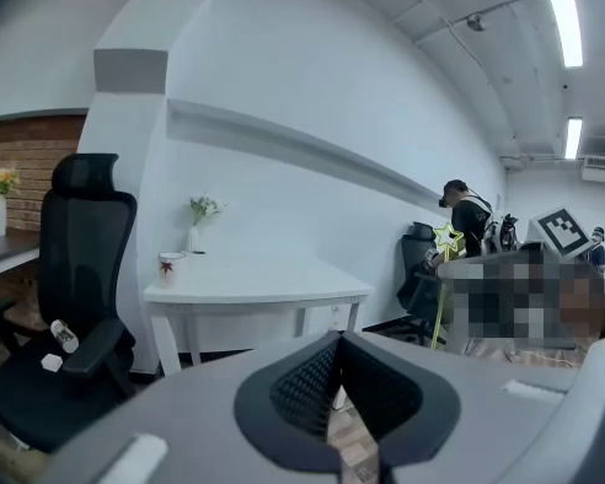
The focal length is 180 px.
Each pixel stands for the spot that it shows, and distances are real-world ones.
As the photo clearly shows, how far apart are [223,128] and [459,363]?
1241 millimetres

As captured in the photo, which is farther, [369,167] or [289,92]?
[369,167]

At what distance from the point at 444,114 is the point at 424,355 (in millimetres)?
2544

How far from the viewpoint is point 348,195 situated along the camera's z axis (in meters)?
1.30

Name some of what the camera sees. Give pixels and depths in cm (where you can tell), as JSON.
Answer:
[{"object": "table", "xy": [253, 289], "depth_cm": 59.2}, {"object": "cup", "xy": [169, 267], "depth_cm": 46.5}, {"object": "star stick", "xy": [442, 236]}]

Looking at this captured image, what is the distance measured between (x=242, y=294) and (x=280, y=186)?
0.76 m

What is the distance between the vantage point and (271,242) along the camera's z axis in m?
1.14

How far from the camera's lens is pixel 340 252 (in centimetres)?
133.4

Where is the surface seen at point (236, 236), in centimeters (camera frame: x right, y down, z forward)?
(-37.7, -3.1, 106.3)

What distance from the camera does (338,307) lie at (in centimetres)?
139.3

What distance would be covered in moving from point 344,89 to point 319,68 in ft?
0.71

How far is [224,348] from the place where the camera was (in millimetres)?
1109

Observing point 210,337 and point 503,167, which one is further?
point 503,167

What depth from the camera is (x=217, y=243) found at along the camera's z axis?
1.03 metres

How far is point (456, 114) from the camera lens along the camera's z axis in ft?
5.13

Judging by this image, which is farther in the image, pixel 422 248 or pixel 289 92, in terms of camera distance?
pixel 422 248

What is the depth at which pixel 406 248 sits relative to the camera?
1.54m

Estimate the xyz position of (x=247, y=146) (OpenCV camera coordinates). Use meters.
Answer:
(-0.329, -0.544, 1.008)
